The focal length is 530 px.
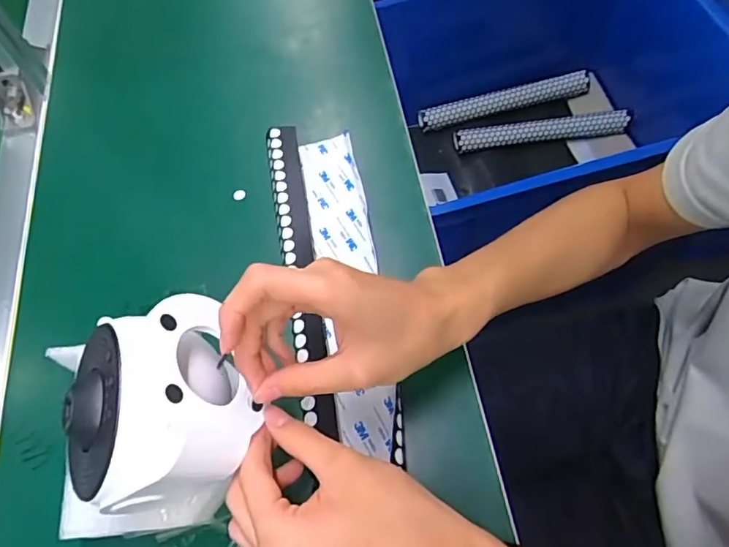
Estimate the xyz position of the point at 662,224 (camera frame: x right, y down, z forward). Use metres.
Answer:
(0.243, -0.040, 0.428)

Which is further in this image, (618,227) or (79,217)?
(79,217)

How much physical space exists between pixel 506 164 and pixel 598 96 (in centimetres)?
21.1

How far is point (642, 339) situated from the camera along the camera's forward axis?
1.711 feet

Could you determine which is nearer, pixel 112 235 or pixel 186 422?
pixel 186 422

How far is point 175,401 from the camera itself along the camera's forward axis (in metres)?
0.26

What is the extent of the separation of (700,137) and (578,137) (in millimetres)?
629

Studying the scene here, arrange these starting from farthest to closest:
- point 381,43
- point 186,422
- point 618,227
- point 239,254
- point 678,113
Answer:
point 678,113, point 239,254, point 381,43, point 618,227, point 186,422

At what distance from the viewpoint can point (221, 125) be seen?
0.64m

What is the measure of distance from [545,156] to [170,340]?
34.02 inches

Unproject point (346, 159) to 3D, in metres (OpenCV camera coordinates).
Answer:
(-0.016, -0.101, 0.469)

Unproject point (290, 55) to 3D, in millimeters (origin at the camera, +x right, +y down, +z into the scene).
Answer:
(-80, -236, 570)

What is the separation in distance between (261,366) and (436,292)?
0.381ft

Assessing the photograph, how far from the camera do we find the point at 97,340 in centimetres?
31.8

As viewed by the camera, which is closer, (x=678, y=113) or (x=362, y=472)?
(x=362, y=472)

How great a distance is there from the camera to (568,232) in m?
0.40

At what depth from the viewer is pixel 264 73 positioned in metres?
0.59

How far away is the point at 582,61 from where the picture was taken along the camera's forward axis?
1011mm

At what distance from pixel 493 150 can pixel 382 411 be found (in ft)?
2.41

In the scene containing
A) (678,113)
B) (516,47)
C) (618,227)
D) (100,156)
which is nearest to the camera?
(618,227)

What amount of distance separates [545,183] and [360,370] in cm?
45.7

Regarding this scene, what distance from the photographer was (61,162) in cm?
62.2

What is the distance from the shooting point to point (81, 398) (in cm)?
29.9
